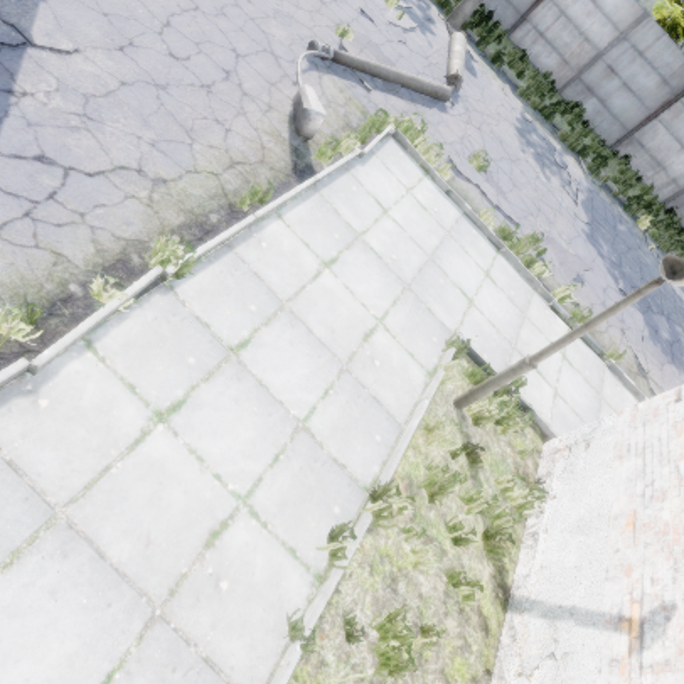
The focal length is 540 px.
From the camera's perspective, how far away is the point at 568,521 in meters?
6.41

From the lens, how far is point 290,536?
16.7 feet

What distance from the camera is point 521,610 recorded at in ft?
19.7

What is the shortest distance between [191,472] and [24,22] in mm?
5324

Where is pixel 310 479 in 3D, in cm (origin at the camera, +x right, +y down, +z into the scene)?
(-29, 128, 547)

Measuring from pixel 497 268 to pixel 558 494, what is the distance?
4.23 metres

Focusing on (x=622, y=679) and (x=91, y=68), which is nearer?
(x=622, y=679)

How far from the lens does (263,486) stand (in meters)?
5.16

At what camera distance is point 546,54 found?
18.3 metres

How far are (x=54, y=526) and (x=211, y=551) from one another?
118cm

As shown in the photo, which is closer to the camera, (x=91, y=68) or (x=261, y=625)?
(x=261, y=625)

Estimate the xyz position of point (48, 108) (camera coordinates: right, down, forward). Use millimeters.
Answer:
(-3106, -2487, 5536)

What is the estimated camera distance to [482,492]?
255 inches

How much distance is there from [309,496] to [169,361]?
5.99ft

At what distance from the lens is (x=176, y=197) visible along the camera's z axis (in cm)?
601

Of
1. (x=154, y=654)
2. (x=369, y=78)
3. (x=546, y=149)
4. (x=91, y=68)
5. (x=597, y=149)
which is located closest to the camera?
(x=154, y=654)

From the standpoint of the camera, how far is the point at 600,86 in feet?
59.5

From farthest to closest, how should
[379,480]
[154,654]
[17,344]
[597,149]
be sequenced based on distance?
[597,149], [379,480], [17,344], [154,654]

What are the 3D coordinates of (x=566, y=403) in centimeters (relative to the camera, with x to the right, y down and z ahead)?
(368, 95, 887)

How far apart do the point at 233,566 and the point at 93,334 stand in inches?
89.4

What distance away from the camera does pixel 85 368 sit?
4.66m

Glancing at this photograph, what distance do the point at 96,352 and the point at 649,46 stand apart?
2020 centimetres

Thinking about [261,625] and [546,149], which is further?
[546,149]
